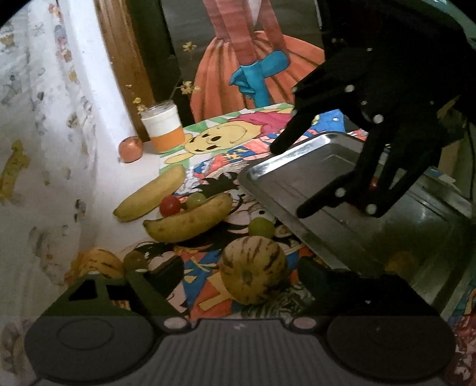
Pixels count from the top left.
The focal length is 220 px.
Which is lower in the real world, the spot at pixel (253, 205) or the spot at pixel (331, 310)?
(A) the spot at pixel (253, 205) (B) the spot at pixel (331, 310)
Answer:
(A)
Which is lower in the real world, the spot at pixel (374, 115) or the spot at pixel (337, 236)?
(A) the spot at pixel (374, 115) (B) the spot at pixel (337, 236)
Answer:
(B)
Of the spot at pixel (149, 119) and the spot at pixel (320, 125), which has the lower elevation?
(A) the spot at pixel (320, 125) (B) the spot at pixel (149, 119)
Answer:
(A)
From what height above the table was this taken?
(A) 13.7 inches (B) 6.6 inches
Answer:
(B)
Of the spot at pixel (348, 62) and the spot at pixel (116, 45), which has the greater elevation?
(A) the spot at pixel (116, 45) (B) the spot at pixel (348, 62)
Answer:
(A)
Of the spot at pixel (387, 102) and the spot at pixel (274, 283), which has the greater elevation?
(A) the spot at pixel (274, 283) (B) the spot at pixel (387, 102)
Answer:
(B)
